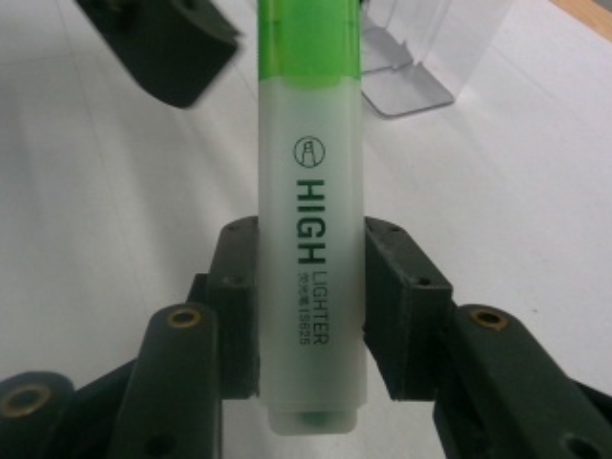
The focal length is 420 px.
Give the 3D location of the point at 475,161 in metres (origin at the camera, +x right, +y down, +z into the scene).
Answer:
(0.095, -0.038, 0.242)

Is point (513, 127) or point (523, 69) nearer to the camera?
point (513, 127)

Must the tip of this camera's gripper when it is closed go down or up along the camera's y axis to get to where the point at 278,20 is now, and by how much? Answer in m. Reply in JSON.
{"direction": "up", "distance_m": 0.047}

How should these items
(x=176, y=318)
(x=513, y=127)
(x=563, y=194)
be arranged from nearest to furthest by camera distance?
1. (x=176, y=318)
2. (x=563, y=194)
3. (x=513, y=127)

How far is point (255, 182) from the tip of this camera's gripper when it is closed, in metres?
0.102

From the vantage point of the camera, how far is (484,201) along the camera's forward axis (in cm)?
22.5

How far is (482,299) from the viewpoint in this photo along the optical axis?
0.624 feet

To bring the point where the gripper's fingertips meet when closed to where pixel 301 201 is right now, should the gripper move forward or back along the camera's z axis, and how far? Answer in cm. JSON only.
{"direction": "back", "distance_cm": 3.3}

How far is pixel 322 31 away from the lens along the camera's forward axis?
0.079 m

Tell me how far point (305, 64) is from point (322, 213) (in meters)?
0.028

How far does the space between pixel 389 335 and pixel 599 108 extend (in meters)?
0.298

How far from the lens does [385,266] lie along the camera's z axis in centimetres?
7.9

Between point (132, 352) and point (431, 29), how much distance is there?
0.262m

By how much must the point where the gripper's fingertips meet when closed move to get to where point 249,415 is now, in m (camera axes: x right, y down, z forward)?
(-0.020, 0.060, 0.033)

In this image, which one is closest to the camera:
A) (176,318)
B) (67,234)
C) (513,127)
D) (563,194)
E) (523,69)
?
(176,318)

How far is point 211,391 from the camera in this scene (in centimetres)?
5.2

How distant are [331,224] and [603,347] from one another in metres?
0.170

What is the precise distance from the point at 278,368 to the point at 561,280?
0.176 meters

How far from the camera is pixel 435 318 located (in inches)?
2.89

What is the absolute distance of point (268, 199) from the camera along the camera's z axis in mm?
80

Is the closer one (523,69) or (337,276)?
(337,276)

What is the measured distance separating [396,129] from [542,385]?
208mm

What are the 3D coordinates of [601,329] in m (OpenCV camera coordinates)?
(0.129, 0.044, 0.191)

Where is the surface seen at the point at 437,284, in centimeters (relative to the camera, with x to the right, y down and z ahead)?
(2.2, 0.9, 7.2)

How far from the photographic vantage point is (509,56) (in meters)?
0.315

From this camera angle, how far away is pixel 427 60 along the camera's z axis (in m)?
0.288
